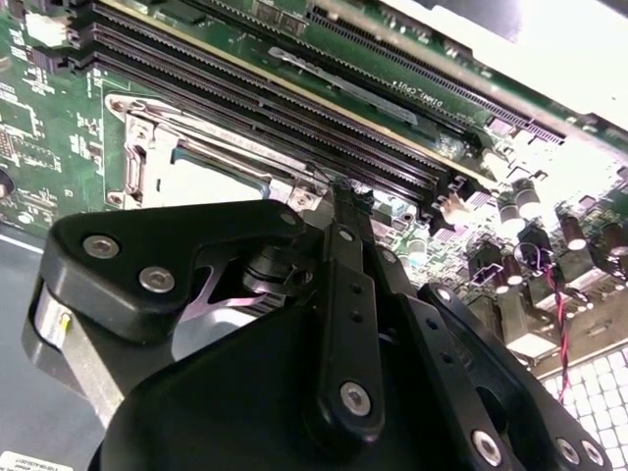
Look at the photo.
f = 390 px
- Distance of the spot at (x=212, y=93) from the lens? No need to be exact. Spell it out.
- Fourteen centimetres.
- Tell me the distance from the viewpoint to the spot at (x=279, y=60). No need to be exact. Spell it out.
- Eleven centimetres.
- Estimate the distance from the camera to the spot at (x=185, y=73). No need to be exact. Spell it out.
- Thirteen centimetres.
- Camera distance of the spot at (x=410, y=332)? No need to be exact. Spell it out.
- Nine centimetres.
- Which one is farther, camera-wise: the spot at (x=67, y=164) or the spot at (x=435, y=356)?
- The spot at (x=67, y=164).
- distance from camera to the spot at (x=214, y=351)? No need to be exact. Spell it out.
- Seven centimetres.
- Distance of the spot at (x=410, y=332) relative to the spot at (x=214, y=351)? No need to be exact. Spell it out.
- Four centimetres.
